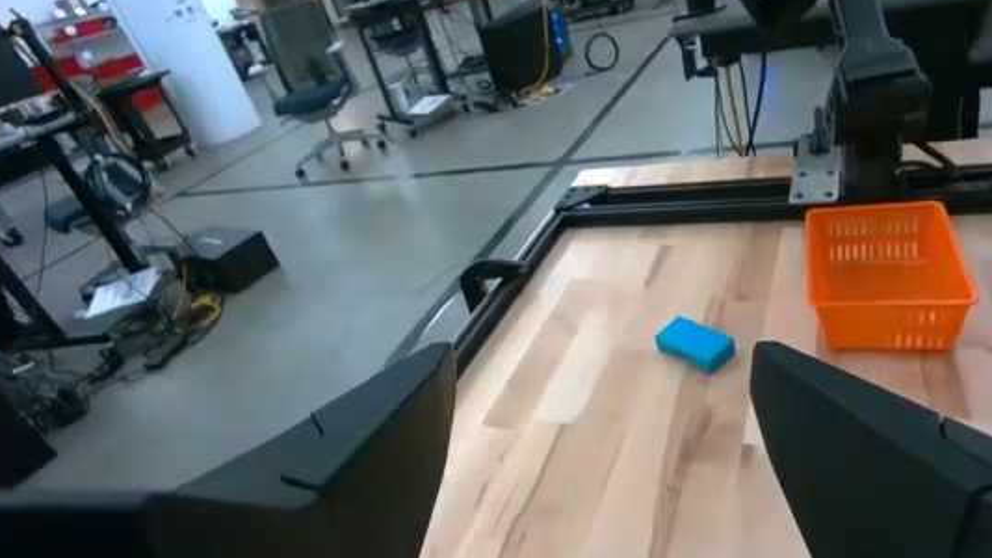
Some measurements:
### What's the sideways correction so the jaws line up with the blue block @ (693, 343)?
A: right: 0.110m
B: left: 0.110m
A

### What's the sideways correction so the jaws line up with the orange tray @ (909, 320)?
A: left: 0.254m
B: right: 0.254m
B

### Range to the orange tray @ (909, 320)?
A: 0.212m
B: 0.445m
C: 0.101m
B

### how far is the blue block @ (693, 343) in front of gripper along the direction its pointing
A: 0.574m
B: 0.370m
C: 0.239m
D: 0.891m
B

